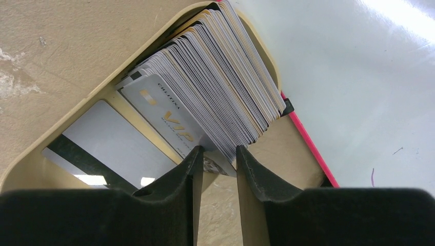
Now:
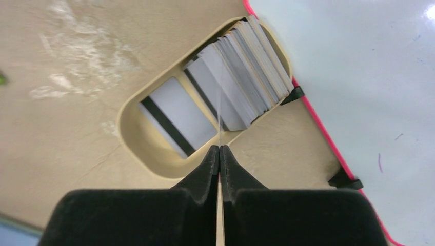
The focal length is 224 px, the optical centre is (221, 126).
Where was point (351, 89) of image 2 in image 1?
[350, 99]
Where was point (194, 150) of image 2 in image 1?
hidden
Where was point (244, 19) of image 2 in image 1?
[214, 5]
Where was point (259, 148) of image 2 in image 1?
hidden
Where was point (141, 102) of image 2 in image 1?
[48, 146]
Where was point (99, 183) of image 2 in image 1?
out of view
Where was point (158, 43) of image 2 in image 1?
[66, 44]
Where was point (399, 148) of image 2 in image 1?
[396, 161]
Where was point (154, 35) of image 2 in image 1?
[56, 30]
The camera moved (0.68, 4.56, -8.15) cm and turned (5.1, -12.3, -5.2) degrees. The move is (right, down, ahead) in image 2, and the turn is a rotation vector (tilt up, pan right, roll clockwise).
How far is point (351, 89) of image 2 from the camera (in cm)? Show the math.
Match in image 1: (350, 99)
Lens distortion: small
Corrected for the turn = (350, 99) rotated by (-5.1, 12.3, 5.2) degrees = (425, 132)
Parallax in x = 425 − 351 = 74 px
Pixels from centre = 425 − 221 = 204 px
Depth = (focal length × move right − pixels from centre × move ahead) ÷ parallax = (224 × 0.68 − 204 × (-8.15)) ÷ 74 = (152.32 − (-1662.6)) ÷ 74 = 1814.92 ÷ 74 = 24.5 cm
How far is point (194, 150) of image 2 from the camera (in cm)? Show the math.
Match in image 1: hidden, so can't triangulate
Depth by eye ≈ 27.1 cm
